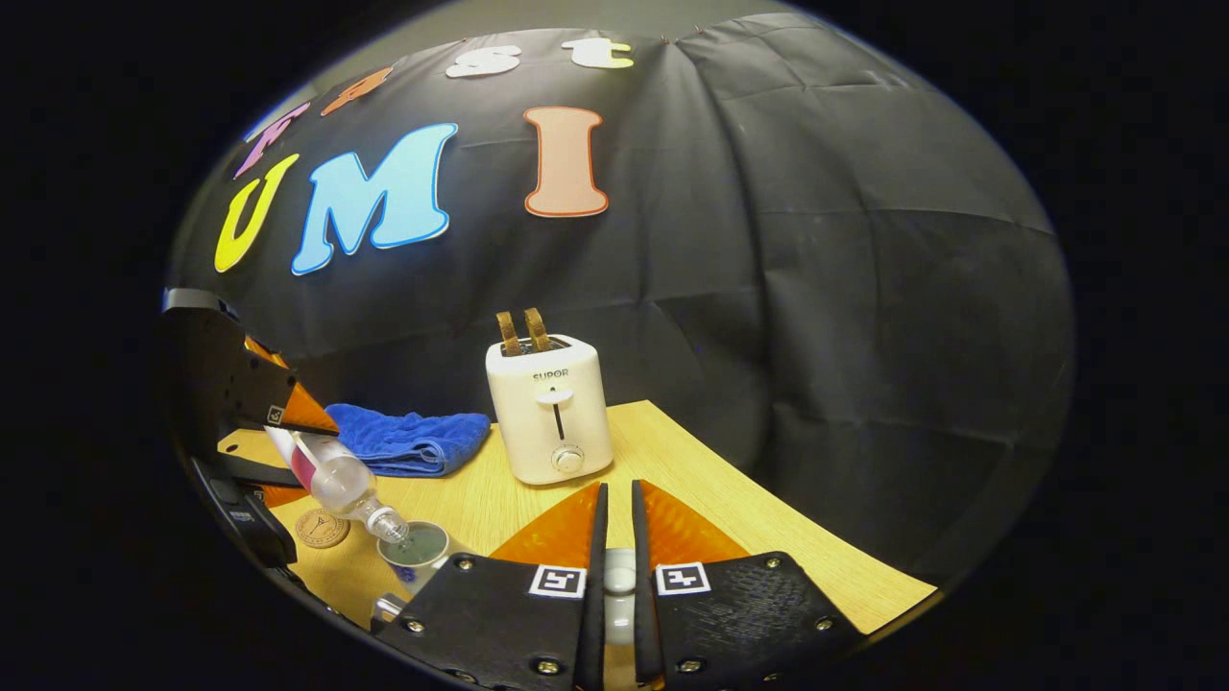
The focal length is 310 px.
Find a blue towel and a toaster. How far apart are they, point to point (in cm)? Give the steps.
Blue towel: at (411, 447), depth ~ 34.0 cm
Toaster: at (548, 396), depth ~ 30.1 cm
Offset in the image plane ~ 23.6 cm
Depth offset = 34.0 - 30.1 = 3.9 cm
Distance = sqrt(offset in the image plane**2 + depth offset**2) = sqrt(23.6**2 + 3.9**2) = 23.9 cm
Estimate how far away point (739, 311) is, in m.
0.52
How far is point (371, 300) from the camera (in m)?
0.40
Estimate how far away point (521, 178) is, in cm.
46.7
